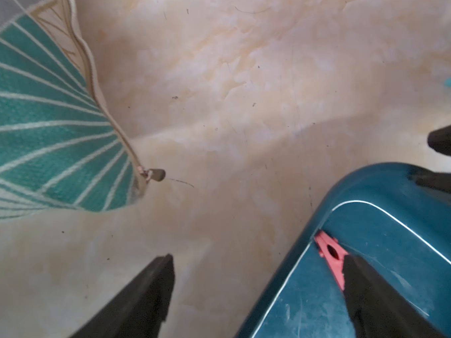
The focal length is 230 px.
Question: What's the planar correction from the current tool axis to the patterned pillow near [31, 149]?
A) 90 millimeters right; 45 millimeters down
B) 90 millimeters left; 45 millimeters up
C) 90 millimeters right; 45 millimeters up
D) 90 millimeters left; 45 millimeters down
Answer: B

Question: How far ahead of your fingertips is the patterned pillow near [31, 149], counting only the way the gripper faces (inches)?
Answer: 0.7 inches

